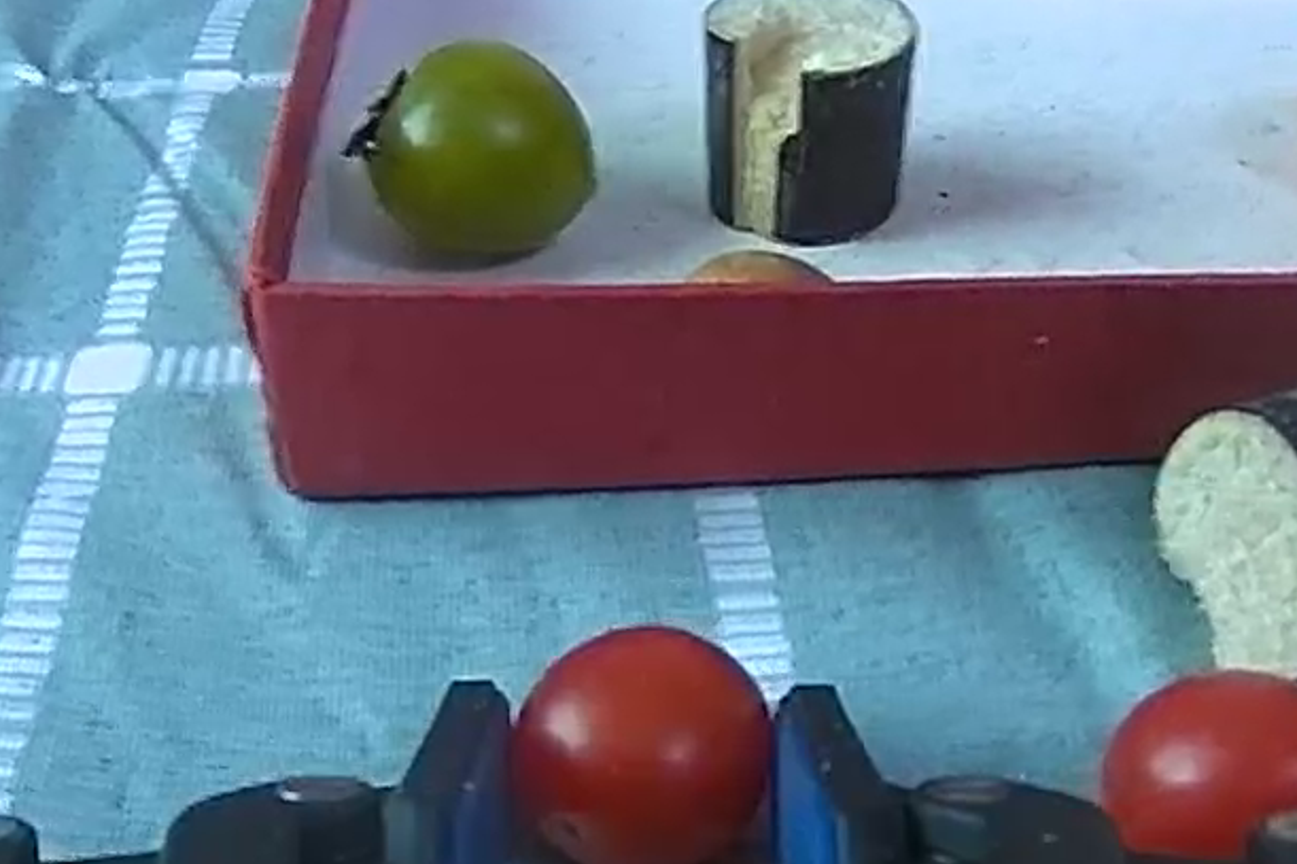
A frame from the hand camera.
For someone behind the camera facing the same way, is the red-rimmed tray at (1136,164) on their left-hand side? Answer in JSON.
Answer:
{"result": "no"}
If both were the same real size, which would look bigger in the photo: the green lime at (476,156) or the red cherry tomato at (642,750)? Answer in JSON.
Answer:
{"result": "the red cherry tomato"}
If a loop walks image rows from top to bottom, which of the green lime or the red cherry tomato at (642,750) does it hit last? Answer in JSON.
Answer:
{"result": "the red cherry tomato"}
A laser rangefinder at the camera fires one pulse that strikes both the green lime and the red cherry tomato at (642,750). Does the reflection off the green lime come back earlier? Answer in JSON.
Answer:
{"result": "no"}
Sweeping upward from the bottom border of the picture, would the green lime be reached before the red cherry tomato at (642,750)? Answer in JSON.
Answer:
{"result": "no"}
